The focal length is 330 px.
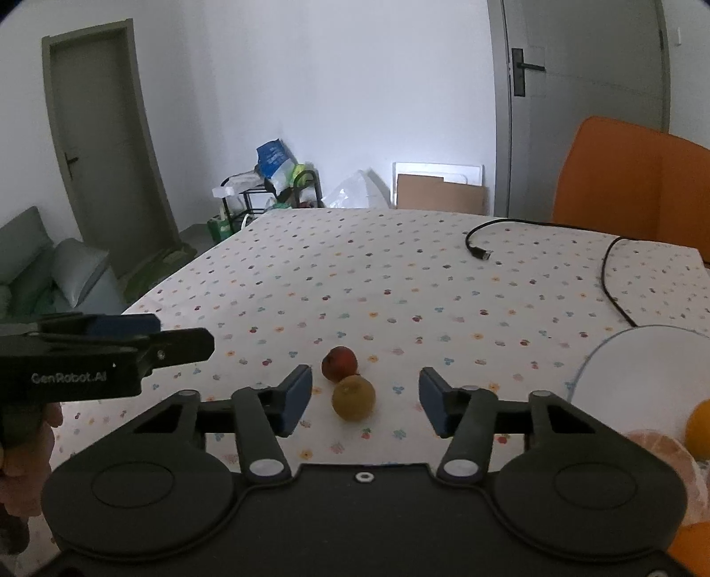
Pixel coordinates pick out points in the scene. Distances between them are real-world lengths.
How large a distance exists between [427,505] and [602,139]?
652mm

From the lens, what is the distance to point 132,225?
6.656 ft

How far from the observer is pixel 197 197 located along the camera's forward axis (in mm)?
2309

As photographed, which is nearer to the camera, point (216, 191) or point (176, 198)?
point (216, 191)

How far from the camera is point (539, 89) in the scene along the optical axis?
110.8 cm

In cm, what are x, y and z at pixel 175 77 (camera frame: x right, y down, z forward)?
(-137.4, -158.0, 172.5)

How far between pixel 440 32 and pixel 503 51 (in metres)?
0.299

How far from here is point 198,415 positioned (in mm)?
77

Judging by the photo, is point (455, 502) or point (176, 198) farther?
point (176, 198)

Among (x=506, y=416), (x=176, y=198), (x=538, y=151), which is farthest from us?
(x=176, y=198)

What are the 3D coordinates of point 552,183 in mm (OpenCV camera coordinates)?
(878, -526, 1321)

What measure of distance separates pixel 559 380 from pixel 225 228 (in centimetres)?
218.9

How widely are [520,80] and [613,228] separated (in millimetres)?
1092

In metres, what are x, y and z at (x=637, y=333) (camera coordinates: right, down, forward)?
(0.184, 0.026, 0.167)

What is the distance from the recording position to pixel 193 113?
1.874 m

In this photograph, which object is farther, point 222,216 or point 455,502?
point 222,216

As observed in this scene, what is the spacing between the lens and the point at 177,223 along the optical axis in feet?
7.895

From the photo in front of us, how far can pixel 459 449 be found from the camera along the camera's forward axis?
64mm

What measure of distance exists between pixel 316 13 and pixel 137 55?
5.515ft

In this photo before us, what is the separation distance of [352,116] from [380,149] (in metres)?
0.235

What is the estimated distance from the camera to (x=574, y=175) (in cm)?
45.3

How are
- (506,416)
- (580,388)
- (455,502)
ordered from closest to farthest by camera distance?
(455,502) < (506,416) < (580,388)

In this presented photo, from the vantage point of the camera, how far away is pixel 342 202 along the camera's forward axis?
62.82 inches
